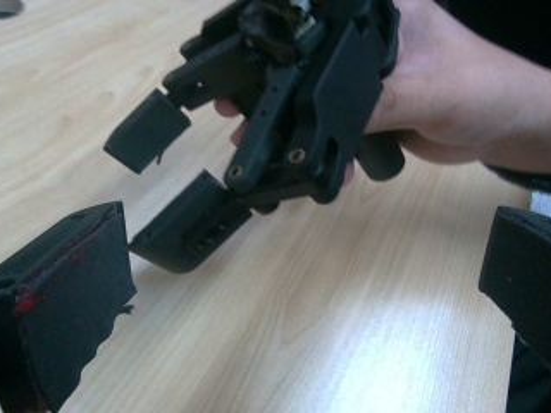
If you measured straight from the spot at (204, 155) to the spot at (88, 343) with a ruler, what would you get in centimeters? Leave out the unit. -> 22.4
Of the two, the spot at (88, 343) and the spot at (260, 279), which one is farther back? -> spot at (260, 279)
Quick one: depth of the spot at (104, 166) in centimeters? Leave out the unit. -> 26.2
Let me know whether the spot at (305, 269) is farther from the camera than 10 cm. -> yep
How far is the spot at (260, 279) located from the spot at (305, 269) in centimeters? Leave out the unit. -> 3.1
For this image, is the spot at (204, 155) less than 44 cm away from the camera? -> yep
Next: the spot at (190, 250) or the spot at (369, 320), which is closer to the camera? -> spot at (190, 250)
